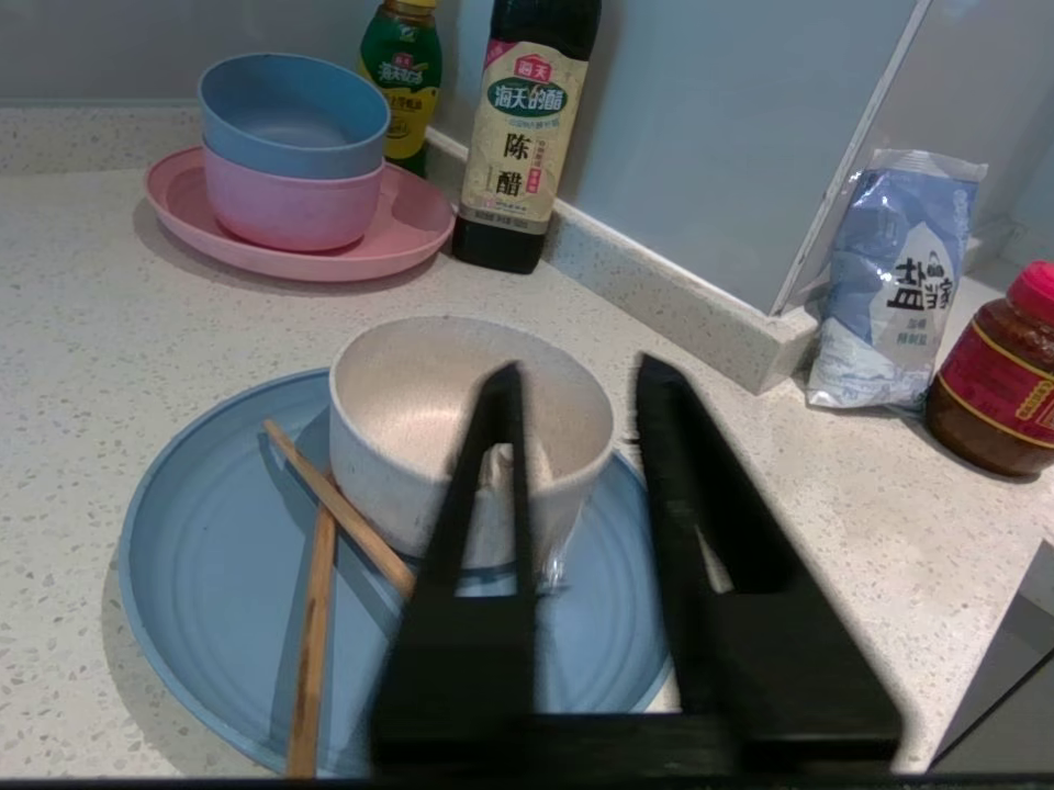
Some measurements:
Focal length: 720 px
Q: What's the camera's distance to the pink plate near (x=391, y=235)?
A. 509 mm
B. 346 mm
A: A
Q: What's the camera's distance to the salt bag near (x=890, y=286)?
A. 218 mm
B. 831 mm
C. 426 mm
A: C
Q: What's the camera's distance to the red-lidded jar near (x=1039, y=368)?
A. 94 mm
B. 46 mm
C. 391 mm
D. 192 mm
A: C
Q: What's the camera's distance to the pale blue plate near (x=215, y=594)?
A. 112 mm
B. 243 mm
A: B
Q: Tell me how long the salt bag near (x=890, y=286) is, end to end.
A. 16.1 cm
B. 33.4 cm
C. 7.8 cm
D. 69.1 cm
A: A
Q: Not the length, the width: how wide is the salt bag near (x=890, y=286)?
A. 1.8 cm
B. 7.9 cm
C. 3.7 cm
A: B
